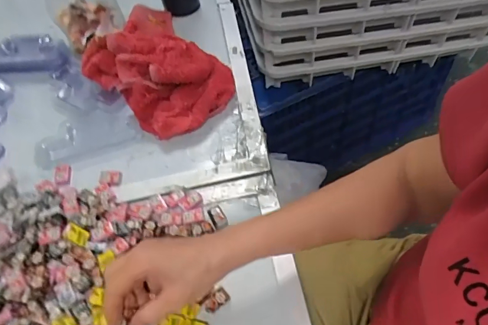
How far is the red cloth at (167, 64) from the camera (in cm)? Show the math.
Opposite edges: (94, 36), (195, 130)
Real size ≈ 20.1 cm
Size in pixels = √((195 − 94)² + (130 − 36)²) = 138 px
Focal length ≈ 390 px
Depth = focal length × real size / size in pixels = 390 × 20.1 / 138 = 56.8 cm
